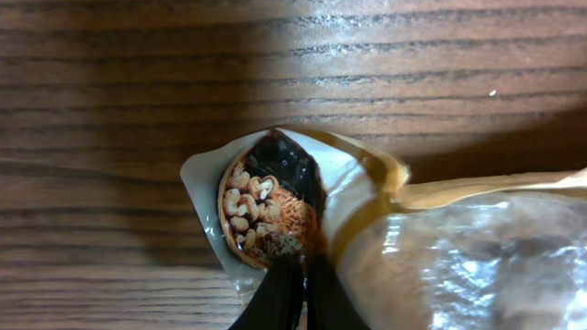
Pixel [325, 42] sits 7.5 cm from the camera.
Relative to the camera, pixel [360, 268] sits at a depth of 9.0 cm.
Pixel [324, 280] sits 7.3 cm from the camera.
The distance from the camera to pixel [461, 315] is 9.8 cm.
